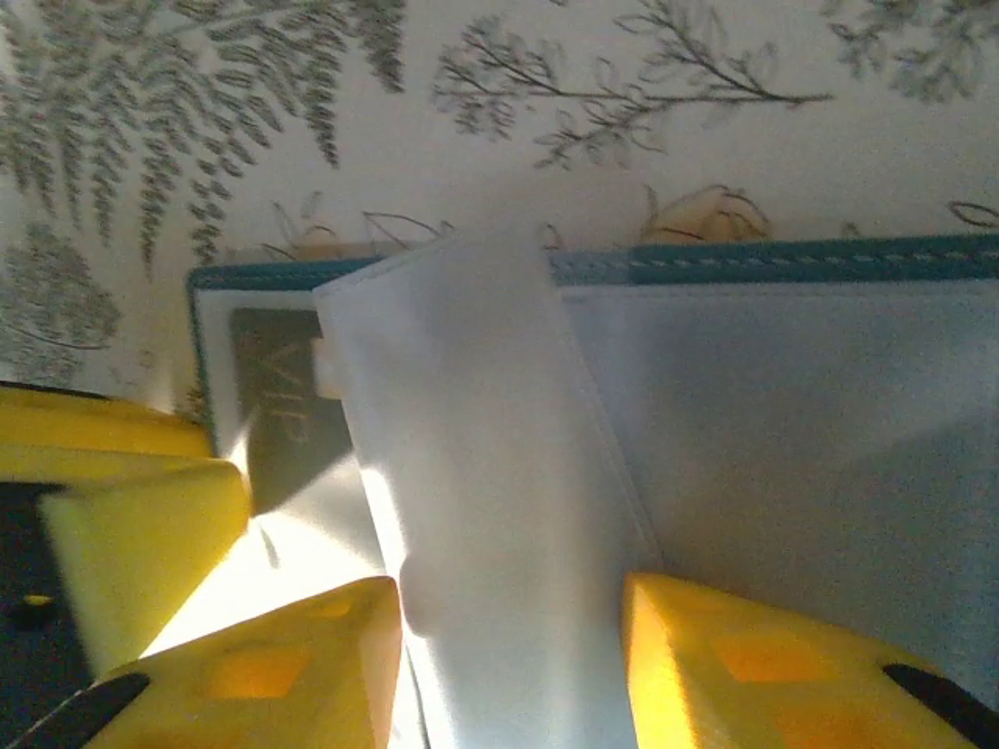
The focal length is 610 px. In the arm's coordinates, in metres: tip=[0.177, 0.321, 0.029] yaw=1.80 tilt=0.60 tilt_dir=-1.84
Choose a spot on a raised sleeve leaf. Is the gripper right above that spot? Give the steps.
Raised sleeve leaf: pixel (469, 453)
Going straight down, the gripper lands at: (536, 583)
Error right in the image ≈ -0.011 m
Error up in the image ≈ 0.021 m
Image right, in the arm's axes = (cos(yaw), sin(yaw)) = (cos(1.80), sin(1.80)) = (-0.227, 0.974)
Image up, in the arm's axes = (-sin(yaw), cos(yaw)) = (-0.974, -0.227)
Move = error right × image right + error up × image up = -0.011 × (-0.227, 0.974) + 0.021 × (-0.974, -0.227) = (-0.018, -0.015) m
Target = tip + move = (0.177, 0.321) + (-0.018, -0.015) = (0.159, 0.306) m
Length of the move = √((-0.018)² + (-0.015)²) = 0.023 m
Lined up (within 0.02 m)? 0.023 ≥ 0.02, so no
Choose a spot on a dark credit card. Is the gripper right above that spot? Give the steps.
Dark credit card: pixel (289, 406)
Going straight down, the gripper lands at: (536, 583)
Error right in the image ≈ -0.054 m
Error up in the image ≈ 0.025 m
Image right, in the arm's axes = (cos(yaw), sin(yaw)) = (cos(1.80), sin(1.80)) = (-0.227, 0.974)
Image up, in the arm's axes = (-sin(yaw), cos(yaw)) = (-0.974, -0.227)
Move = error right × image right + error up × image up = -0.054 × (-0.227, 0.974) + 0.025 × (-0.974, -0.227) = (-0.012, -0.058) m
Target = tip + move = (0.177, 0.321) + (-0.012, -0.058) = (0.165, 0.263) m
Length of the move = √((-0.012)² + (-0.058)²) = 0.059 m
Lined up (within 0.02 m)? 0.059 ≥ 0.02, so no
